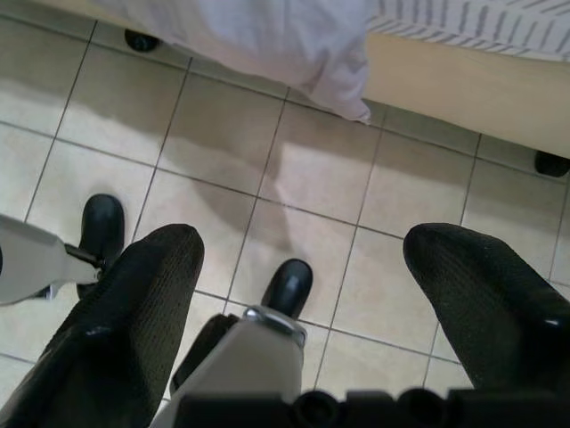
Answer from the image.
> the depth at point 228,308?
About 24.8 inches
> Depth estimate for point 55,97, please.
About 25.3 inches
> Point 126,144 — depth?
About 25.3 inches
